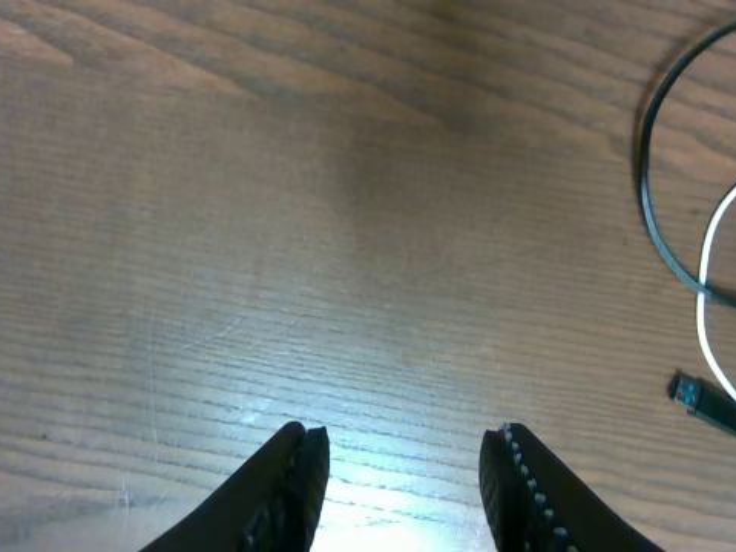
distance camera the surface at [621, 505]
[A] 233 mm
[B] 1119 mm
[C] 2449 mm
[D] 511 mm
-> [A]
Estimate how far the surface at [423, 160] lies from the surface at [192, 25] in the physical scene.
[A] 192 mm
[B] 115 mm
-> [B]
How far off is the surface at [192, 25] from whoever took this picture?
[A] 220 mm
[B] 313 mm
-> [A]
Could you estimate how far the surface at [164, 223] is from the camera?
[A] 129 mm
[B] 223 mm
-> [B]
